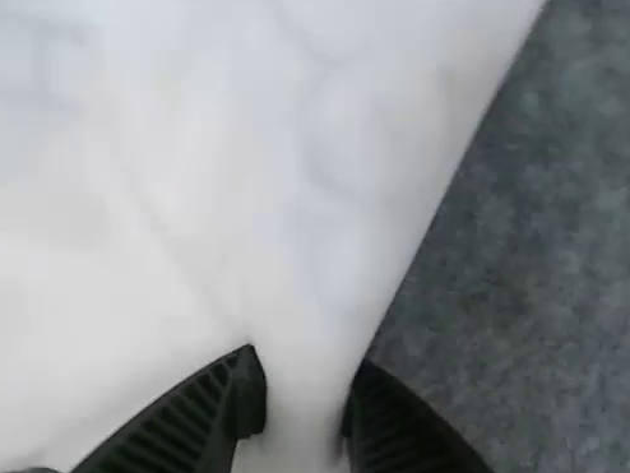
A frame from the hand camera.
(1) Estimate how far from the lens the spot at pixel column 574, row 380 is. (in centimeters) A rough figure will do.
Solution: ~21 centimeters
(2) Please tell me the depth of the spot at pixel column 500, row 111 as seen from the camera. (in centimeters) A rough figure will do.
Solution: ~16 centimeters
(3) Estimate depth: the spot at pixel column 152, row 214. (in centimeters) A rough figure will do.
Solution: ~14 centimeters
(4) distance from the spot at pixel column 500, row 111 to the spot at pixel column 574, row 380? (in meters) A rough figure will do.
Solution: ~0.11 meters
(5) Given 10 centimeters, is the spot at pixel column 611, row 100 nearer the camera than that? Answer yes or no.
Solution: no
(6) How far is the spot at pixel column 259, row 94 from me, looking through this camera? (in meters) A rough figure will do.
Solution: ~0.14 meters
